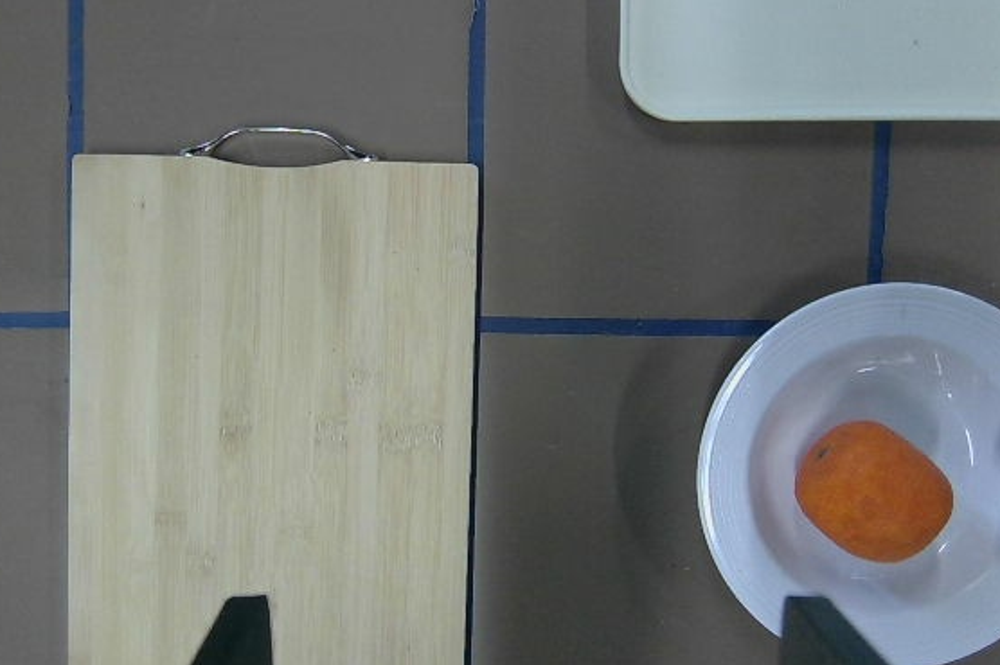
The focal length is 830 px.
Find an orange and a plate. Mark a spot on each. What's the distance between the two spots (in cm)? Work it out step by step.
Orange: at (871, 491), depth ≈ 44.0 cm
Plate: at (907, 356), depth ≈ 48.0 cm
Difference in the image plane ≈ 8.2 cm
Depth difference = 48.0 - 44.0 = 4.0 cm
Total distance = √(difference in the image plane² + depth difference²) = √(8.2² + 4.0²) = 9.1 cm
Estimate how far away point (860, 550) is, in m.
0.455
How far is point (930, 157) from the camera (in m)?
0.494
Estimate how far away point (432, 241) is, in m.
0.492
